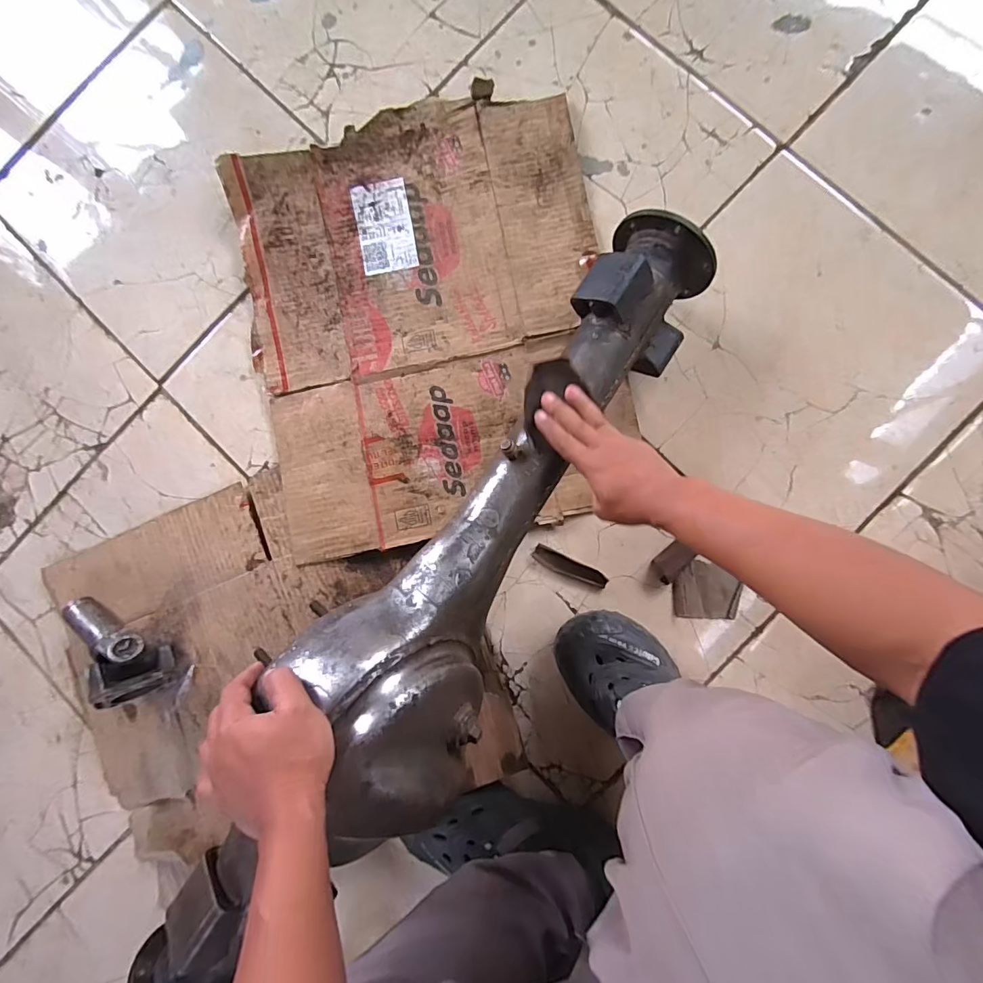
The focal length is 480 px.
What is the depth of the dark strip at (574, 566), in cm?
62.2
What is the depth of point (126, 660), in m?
0.592
